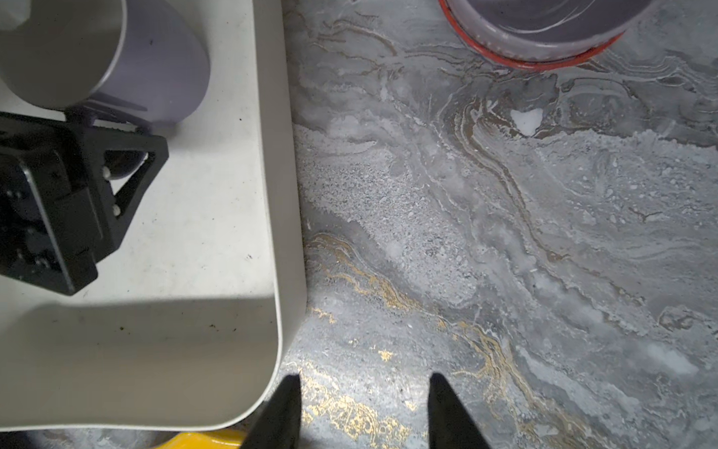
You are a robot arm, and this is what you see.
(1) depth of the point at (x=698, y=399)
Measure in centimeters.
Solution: 23.5 cm, roughly.
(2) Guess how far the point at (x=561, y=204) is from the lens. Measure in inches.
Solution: That's 9.3 in.
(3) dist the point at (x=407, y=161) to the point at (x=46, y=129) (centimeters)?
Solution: That's roughly 20.4 cm.
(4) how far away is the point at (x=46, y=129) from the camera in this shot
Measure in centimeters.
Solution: Estimated at 16.5 cm.
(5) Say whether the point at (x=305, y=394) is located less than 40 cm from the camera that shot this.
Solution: Yep
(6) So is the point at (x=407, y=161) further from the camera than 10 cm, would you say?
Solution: Yep
